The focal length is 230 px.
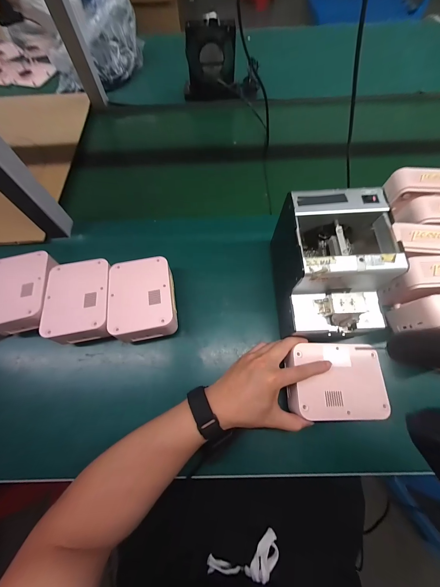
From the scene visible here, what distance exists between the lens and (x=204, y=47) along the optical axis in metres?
0.572

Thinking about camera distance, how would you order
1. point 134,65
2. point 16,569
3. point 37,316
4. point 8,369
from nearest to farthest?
point 16,569 < point 37,316 < point 8,369 < point 134,65

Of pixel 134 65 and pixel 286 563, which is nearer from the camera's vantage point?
pixel 286 563

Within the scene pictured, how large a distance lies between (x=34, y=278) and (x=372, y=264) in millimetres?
489

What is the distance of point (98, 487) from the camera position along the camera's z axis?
267 millimetres

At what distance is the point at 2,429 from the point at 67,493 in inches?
11.19

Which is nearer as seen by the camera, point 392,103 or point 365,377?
point 365,377

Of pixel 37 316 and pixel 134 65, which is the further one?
pixel 134 65

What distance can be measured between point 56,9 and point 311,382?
86.2 cm

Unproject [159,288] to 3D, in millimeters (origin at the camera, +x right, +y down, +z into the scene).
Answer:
(-95, -8, 369)

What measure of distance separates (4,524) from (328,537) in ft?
2.397

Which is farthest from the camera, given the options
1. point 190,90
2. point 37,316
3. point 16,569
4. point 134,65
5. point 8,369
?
point 134,65

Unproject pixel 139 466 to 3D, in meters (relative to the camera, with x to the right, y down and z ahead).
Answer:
(-0.094, 0.201, 0.271)

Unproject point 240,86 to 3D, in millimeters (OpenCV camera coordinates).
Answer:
(58, -573, 645)

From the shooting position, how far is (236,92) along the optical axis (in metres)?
0.628

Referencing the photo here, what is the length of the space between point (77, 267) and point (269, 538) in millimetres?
506

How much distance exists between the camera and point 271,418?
0.297m

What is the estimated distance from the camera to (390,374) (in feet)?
1.324

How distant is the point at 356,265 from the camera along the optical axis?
275mm

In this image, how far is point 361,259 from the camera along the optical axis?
0.909 feet

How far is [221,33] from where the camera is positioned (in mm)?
550

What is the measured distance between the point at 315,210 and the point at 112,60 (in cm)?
78.6

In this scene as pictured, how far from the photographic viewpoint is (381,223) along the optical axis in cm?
30.6
